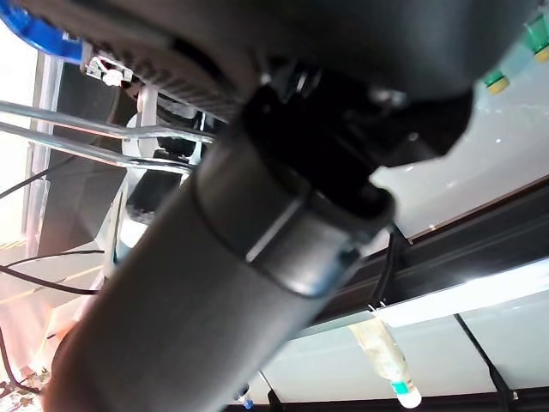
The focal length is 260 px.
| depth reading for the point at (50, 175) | 34.9 in |
